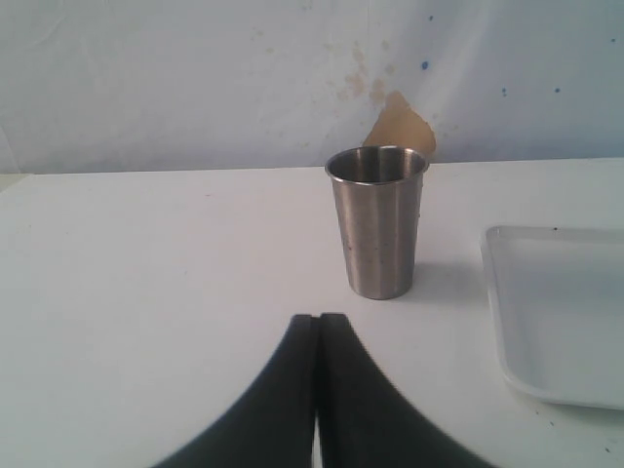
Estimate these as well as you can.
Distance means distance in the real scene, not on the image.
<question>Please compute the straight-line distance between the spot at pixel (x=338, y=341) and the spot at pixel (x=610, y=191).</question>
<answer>It comes to 59.6 cm.</answer>
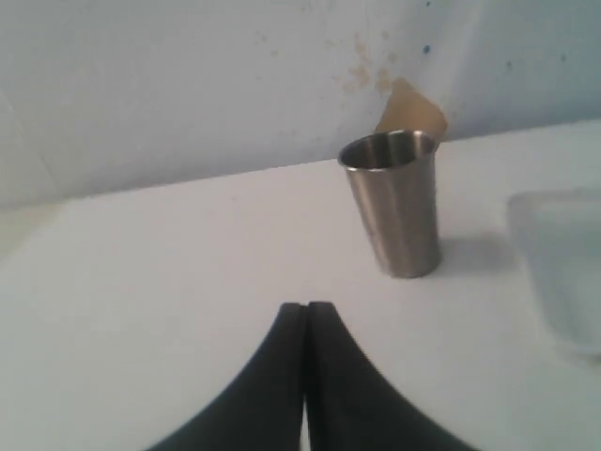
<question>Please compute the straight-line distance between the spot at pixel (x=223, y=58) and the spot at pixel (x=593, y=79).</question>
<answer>It comes to 54.6 cm.</answer>
